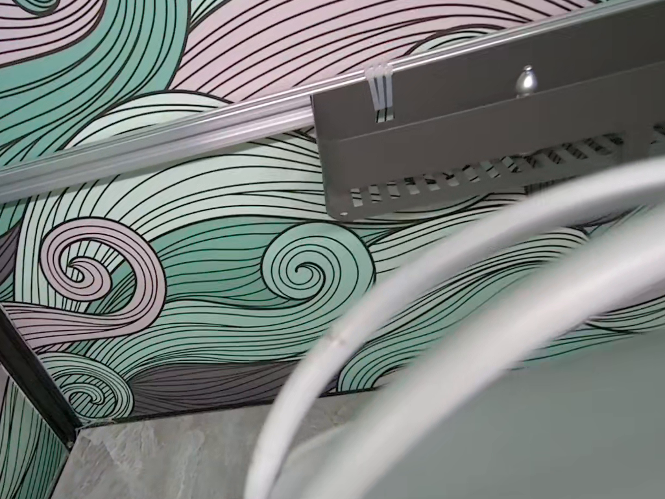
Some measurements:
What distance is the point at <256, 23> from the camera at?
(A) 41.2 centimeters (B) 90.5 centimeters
(A) 41.2 centimeters
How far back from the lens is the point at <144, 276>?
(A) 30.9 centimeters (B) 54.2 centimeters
(B) 54.2 centimeters
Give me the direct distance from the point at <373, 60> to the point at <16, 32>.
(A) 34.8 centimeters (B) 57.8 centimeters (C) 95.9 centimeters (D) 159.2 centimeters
(A) 34.8 centimeters
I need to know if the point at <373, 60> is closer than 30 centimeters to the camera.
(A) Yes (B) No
(B) No
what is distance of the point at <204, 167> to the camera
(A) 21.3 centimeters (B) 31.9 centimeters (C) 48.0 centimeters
(C) 48.0 centimeters
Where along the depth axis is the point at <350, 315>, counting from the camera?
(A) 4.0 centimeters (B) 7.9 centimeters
(B) 7.9 centimeters
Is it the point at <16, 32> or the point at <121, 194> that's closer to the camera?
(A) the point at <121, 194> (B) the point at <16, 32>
(B) the point at <16, 32>
